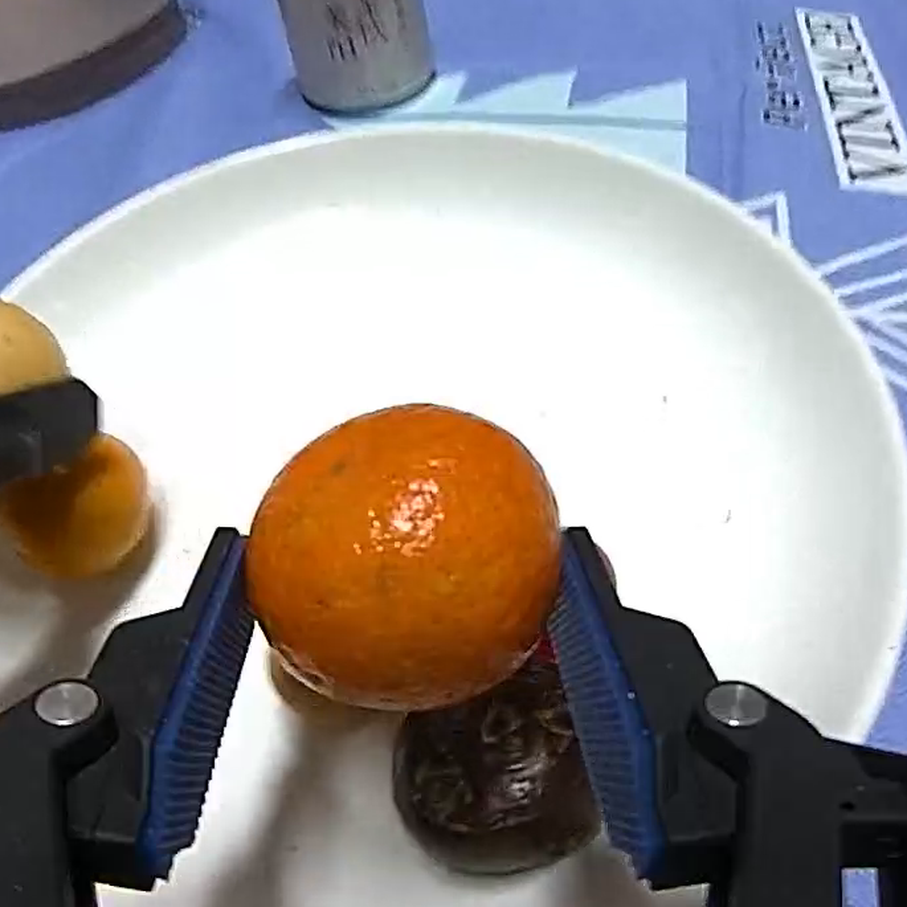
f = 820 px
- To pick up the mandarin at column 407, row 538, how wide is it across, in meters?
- 0.043 meters
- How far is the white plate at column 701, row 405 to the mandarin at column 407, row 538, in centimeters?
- 12.8 centimeters
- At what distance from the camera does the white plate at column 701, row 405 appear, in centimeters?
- 20.1 centimeters
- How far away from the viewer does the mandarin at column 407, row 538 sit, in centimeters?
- 10.0 centimeters
